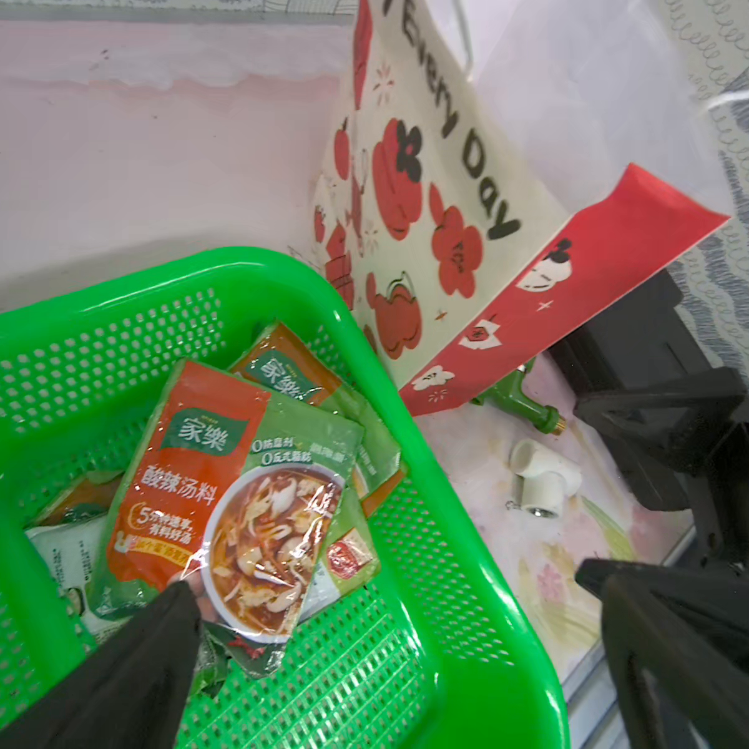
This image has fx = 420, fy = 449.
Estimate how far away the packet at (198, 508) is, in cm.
24.9
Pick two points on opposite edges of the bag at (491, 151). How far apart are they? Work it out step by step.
Real size: about 24.4 cm
Edge pixels: (318, 260), (595, 86)
Apparent size = sqrt((595 - 318)^2 + (260 - 86)^2) = 327 px
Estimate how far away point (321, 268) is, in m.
0.396
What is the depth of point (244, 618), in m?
0.245
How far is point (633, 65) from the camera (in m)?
0.243
